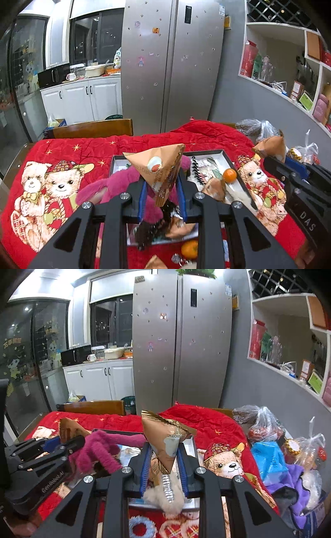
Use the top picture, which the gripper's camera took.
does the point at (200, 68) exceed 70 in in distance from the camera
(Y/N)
N
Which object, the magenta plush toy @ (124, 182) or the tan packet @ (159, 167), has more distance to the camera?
The farther one is the magenta plush toy.
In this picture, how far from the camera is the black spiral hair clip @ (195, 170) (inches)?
The depth is 11.2 in.
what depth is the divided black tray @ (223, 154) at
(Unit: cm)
That's 34.1 cm.
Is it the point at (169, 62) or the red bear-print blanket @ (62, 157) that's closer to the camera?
The red bear-print blanket @ (62, 157), I think.
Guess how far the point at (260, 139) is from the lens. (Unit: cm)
About 42.6 cm.
